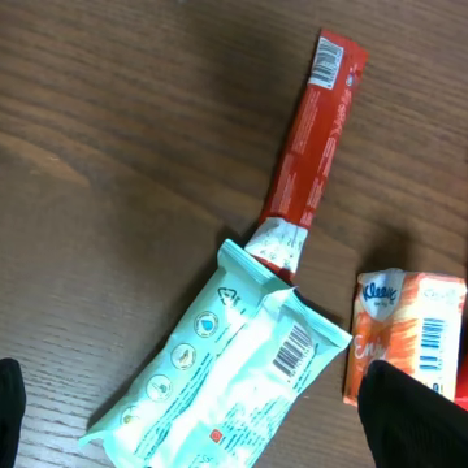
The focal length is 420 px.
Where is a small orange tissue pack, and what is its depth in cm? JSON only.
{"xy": [407, 330], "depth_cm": 19.4}
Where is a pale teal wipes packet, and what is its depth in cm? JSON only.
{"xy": [225, 378], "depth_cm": 20.9}
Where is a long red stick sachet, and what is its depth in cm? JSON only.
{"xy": [310, 130], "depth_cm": 24.0}
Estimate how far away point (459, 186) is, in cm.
25.5
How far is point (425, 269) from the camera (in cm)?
24.8
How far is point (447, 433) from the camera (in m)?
0.065
